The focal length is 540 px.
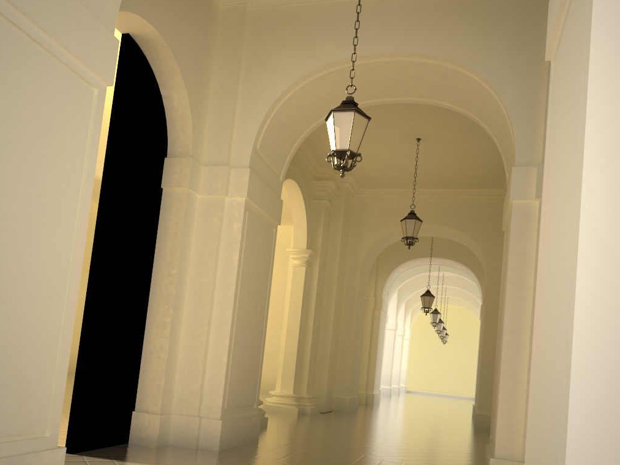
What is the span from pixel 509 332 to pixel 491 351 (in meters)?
8.50

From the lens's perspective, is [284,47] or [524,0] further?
[284,47]

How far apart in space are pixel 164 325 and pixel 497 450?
4.59 metres

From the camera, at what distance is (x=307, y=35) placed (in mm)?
8223

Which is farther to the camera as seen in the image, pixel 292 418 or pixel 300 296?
pixel 300 296

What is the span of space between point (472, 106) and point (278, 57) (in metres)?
2.93

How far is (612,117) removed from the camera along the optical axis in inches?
91.9

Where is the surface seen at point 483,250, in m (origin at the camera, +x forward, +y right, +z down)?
(15.04, 4.84, 0.50)

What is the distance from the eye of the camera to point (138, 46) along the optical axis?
7288mm

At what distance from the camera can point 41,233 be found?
417 centimetres

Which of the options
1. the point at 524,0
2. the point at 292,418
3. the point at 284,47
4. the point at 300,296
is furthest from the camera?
the point at 300,296

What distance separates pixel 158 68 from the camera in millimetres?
7564

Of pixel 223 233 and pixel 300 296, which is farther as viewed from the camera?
pixel 300 296

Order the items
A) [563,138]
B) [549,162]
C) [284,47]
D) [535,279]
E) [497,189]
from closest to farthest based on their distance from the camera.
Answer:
1. [563,138]
2. [549,162]
3. [535,279]
4. [284,47]
5. [497,189]

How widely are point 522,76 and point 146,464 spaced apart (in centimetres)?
658

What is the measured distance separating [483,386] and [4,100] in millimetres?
13230

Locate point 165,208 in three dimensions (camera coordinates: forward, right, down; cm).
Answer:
(770, -203, -32)

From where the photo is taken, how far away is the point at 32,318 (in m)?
4.05

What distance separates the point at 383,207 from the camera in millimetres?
16168

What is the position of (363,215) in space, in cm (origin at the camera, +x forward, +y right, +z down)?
(1627, 159, -49)

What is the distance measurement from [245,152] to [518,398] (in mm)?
4974

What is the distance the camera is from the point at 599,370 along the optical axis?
208 centimetres

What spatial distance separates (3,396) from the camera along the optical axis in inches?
148
